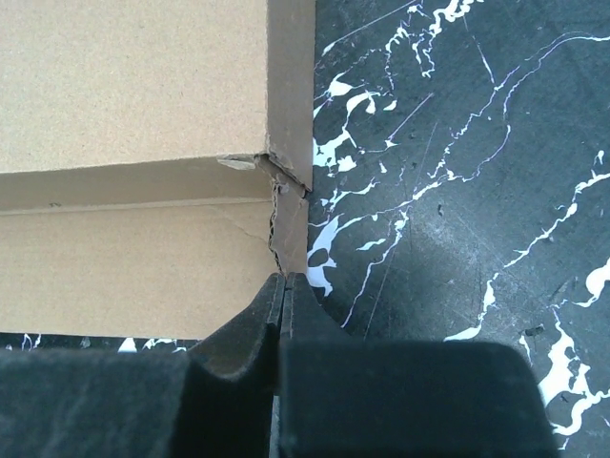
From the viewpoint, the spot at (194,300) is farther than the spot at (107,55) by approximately 0.049 m.
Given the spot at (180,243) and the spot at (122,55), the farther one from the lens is the spot at (180,243).
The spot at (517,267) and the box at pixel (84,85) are 0.166 m apart.
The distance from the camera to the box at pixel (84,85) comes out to 0.134 m.
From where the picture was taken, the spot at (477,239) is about 0.161 m away.
